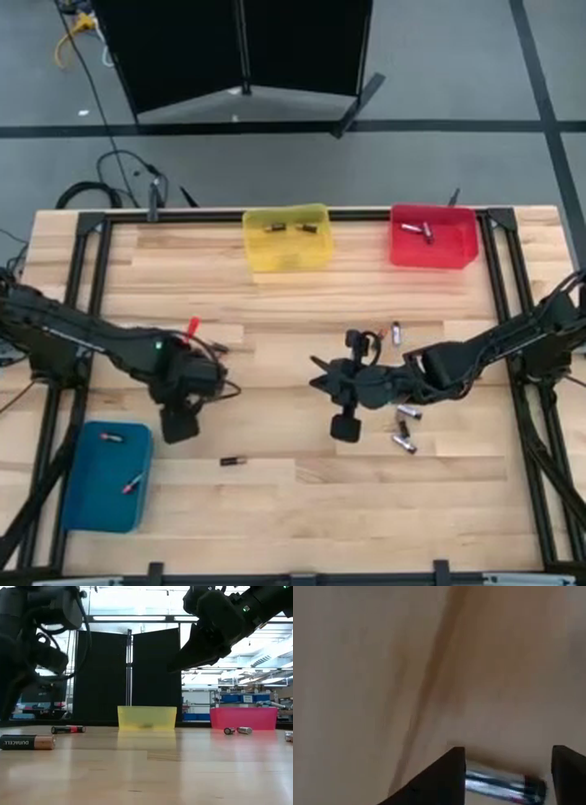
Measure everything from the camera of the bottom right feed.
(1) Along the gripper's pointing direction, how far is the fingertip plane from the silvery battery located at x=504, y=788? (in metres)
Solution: 0.021
